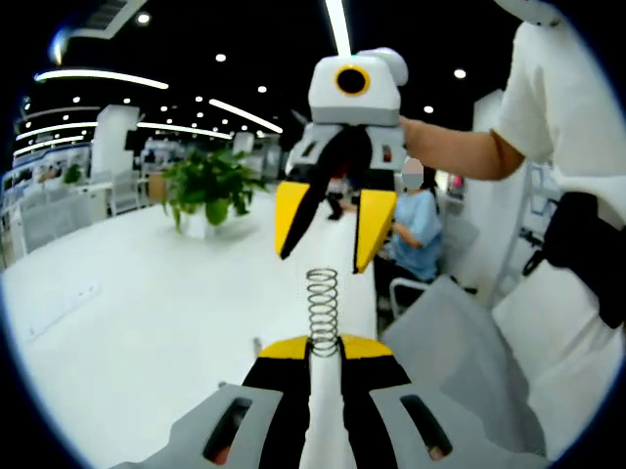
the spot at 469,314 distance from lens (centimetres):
20.4
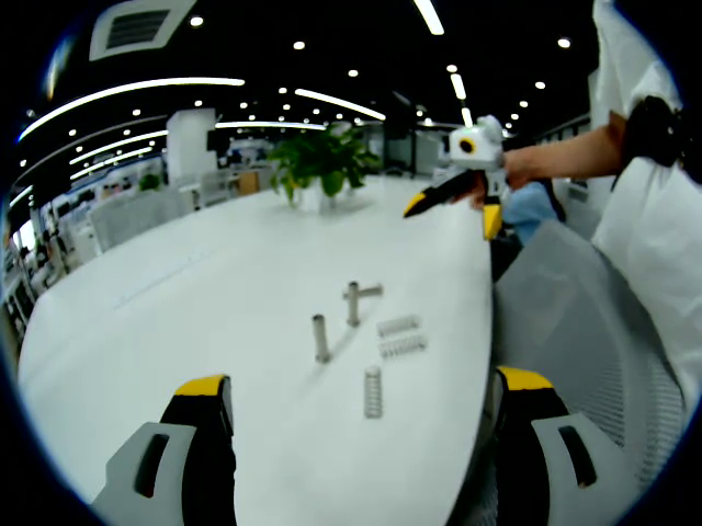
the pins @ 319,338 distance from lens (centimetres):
21.5
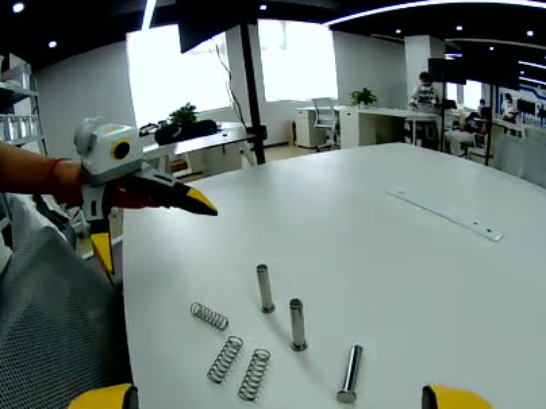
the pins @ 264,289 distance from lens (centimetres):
29.5
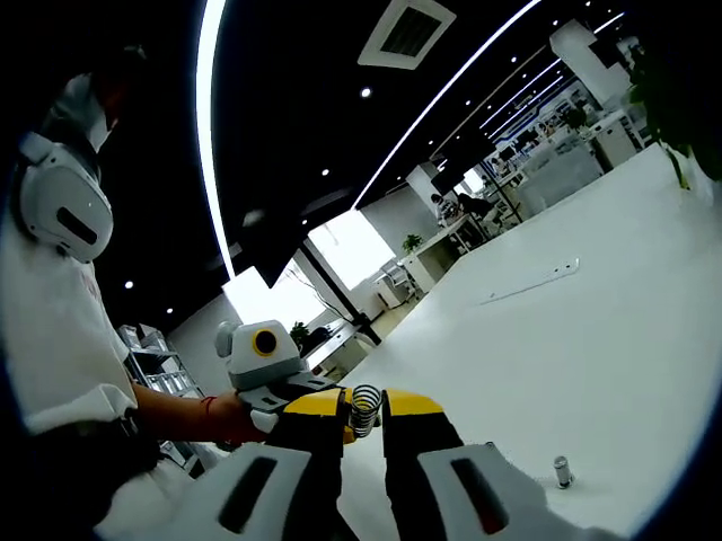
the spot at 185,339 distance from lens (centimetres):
367.8
